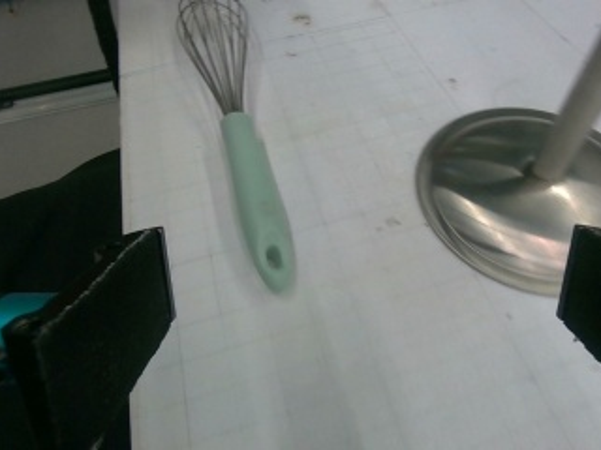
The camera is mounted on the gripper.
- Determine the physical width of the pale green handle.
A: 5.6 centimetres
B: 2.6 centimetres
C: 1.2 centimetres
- B
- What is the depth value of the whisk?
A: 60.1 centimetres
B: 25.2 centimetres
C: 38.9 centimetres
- C
